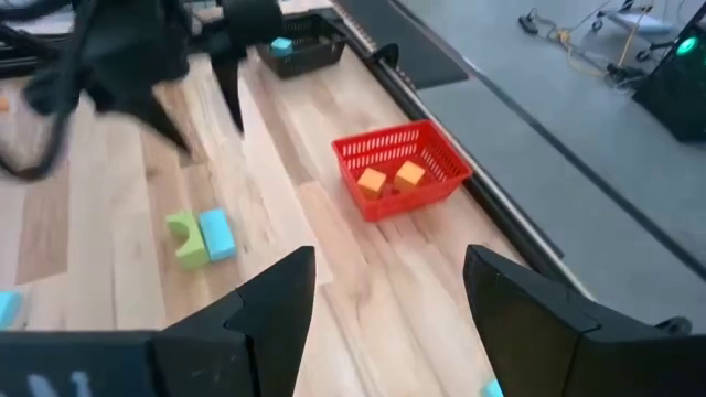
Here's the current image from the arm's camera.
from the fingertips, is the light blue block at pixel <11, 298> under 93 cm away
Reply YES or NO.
YES

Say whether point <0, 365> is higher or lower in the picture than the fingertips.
Lower

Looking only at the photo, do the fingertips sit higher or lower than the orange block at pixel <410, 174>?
Lower

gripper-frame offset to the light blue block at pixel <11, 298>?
Left 34.5 cm, down 15.4 cm and forward 19.5 cm

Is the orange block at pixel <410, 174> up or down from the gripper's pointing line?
Down

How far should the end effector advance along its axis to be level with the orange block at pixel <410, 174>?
36.3 cm

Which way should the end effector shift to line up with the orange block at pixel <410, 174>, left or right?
Right

